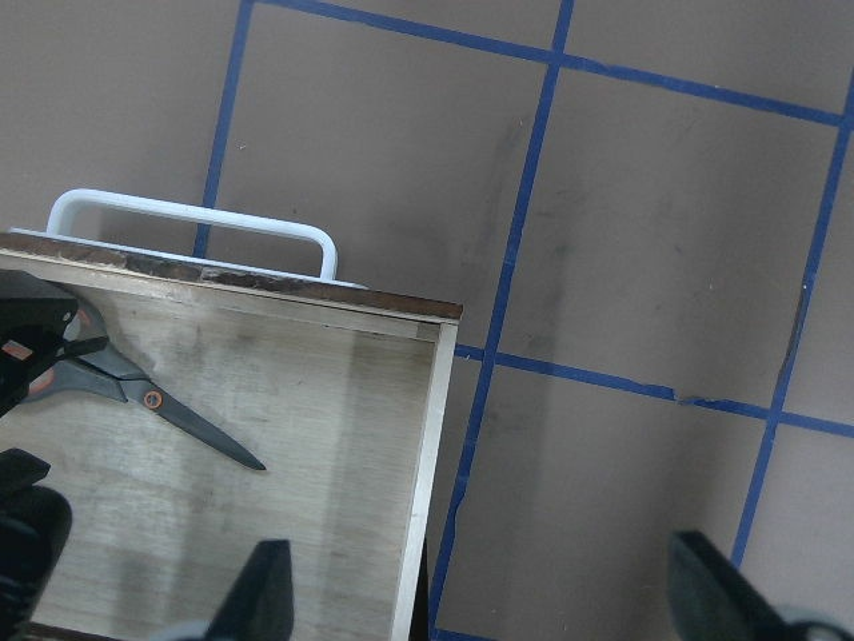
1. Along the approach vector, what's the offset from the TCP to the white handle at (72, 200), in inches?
8.0 in
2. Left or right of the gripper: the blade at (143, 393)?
Left
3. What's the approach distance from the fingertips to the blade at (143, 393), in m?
0.216 m
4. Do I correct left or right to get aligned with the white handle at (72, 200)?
Left
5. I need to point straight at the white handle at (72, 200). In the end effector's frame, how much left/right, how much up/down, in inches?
8.6 in to the left / 4.2 in up
